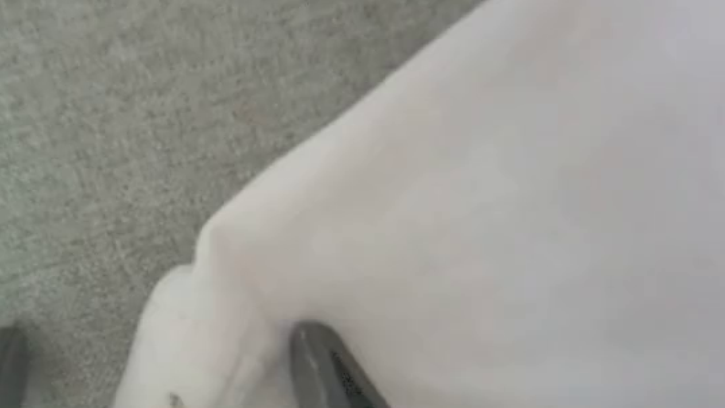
Less than 20 centimetres from the camera: is that where the point at (271, 186) is? -> yep
Depth reading at the point at (96, 350)? (in cm) -> 8.5 centimetres
i need the depth for the point at (181, 168)
(in cm) -> 8.9 centimetres
At what distance from the camera does the point at (54, 6) appear? (in cm) -> 8.8 centimetres
Camera-to-point at (150, 286) range? (in cm) -> 8.7 centimetres
Need depth of the point at (117, 116) from the camera. (in cm) -> 8.8 centimetres
What distance separates the point at (386, 12) from the camera? (in cm) -> 9.5 centimetres
